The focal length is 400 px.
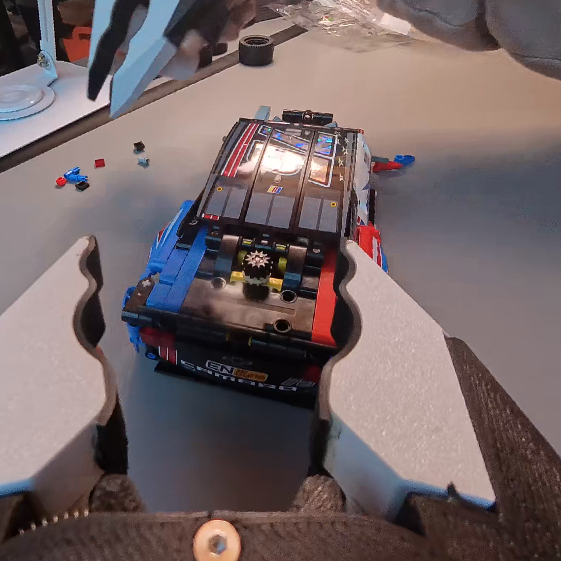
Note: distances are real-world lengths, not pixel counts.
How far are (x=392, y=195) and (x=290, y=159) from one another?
131 millimetres

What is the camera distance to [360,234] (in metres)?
0.210

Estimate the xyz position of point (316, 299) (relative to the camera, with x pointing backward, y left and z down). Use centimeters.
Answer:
(-17.6, -1.3, 0.8)

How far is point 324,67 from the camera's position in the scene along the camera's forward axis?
486mm

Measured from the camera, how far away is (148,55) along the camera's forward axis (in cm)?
23.9

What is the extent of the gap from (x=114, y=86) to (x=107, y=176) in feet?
0.264

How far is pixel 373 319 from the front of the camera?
99mm

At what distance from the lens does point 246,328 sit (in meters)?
0.159

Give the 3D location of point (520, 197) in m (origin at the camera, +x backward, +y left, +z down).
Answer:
(-0.326, -0.172, -0.063)

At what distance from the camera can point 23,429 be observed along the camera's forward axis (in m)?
0.062

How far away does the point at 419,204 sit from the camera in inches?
12.29

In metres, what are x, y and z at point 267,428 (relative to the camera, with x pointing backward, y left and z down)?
(-0.185, 0.008, 0.068)

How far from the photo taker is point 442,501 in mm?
65

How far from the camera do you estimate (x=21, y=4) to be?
1670mm
